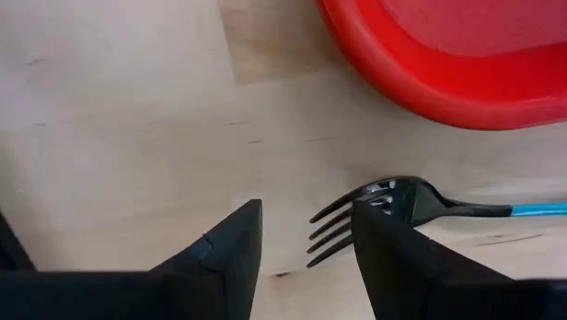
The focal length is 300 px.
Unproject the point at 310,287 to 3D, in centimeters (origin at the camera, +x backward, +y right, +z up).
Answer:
(-14.8, 1.4, -6.4)

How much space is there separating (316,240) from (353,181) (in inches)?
1.31

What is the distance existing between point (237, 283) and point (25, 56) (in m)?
0.105

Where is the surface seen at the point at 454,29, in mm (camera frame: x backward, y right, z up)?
(-103, 59, 45)

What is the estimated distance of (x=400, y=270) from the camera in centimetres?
7.0

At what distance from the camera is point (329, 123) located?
116 millimetres

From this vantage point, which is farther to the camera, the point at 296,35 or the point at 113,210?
the point at 113,210

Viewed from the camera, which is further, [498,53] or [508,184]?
[508,184]

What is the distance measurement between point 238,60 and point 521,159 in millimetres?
125

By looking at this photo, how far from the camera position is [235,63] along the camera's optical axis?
0.345ft

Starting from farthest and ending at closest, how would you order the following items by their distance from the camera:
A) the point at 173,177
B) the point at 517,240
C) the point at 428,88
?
the point at 517,240
the point at 173,177
the point at 428,88

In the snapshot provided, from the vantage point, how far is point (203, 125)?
11.3cm

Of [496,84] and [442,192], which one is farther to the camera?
[442,192]

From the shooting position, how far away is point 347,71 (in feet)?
0.356

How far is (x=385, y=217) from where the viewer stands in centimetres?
8.8

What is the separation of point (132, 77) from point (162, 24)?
22 mm

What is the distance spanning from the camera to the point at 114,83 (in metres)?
0.106

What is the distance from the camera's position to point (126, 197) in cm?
12.3

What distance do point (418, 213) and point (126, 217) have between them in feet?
0.413

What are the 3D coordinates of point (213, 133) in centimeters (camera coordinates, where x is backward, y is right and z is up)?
(-11.5, -2.7, 1.0)

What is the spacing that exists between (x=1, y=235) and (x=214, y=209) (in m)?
0.089

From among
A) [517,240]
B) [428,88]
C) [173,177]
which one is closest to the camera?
[428,88]

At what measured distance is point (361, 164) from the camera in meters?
0.123
